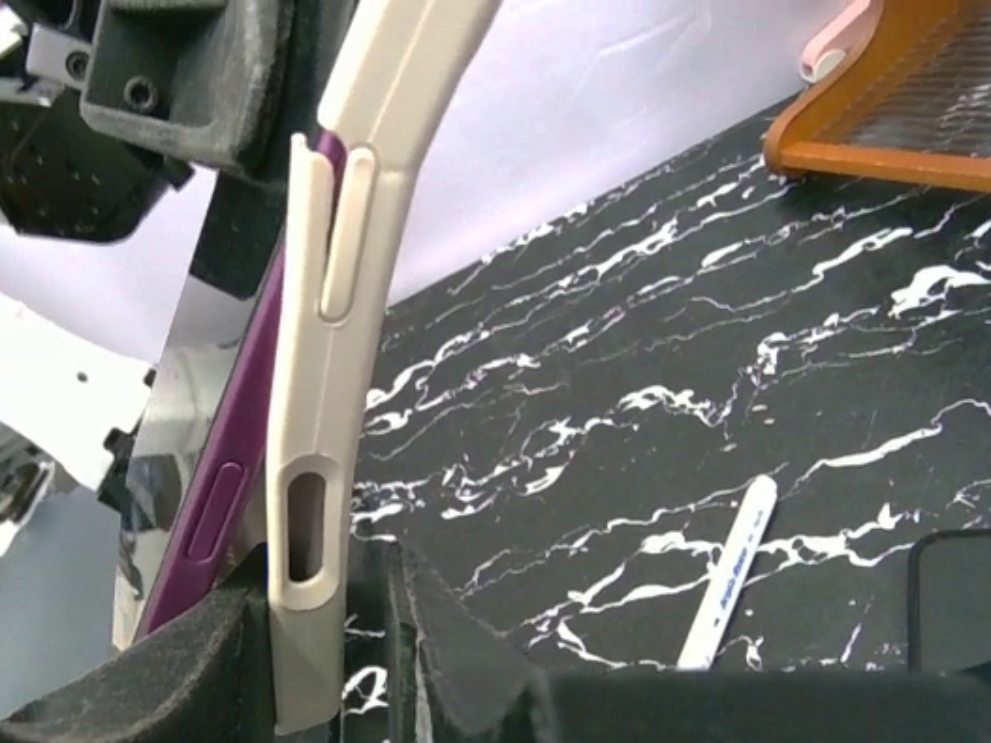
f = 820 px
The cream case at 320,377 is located 6 centimeters from the end effector's fingertips.
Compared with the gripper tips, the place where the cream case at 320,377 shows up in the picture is higher.
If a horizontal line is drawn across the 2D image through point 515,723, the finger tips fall above it.
